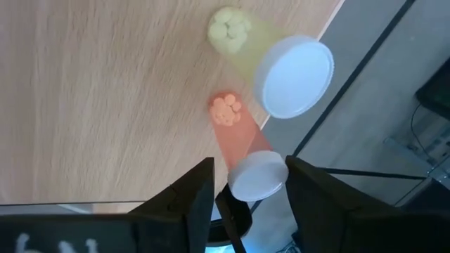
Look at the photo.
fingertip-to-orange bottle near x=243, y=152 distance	0.3 in
